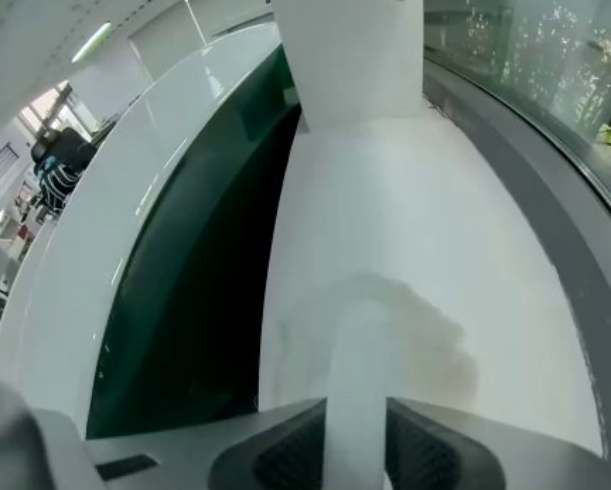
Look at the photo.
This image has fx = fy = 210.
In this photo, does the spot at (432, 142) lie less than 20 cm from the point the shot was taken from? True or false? false
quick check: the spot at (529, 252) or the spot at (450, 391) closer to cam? spot at (450, 391)
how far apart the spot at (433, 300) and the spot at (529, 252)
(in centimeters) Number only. 11.6
